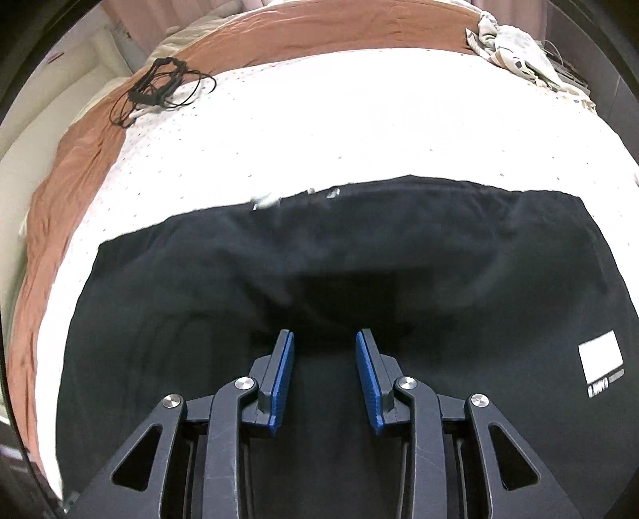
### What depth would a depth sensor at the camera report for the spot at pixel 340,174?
19.3 centimeters.

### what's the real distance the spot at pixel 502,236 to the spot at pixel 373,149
14.2 centimeters.

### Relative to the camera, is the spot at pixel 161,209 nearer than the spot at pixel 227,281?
No.

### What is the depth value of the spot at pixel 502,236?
10.7 centimeters.

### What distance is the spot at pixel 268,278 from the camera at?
11.9 centimeters.

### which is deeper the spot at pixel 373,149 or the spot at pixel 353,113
The spot at pixel 353,113.

